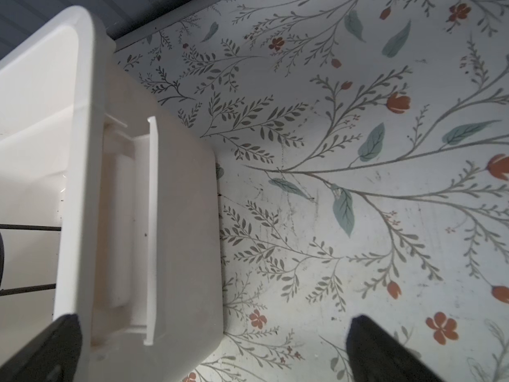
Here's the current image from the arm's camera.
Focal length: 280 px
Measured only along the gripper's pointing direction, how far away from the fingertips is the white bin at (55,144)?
216 mm

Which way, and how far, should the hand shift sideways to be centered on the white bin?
left 166 mm

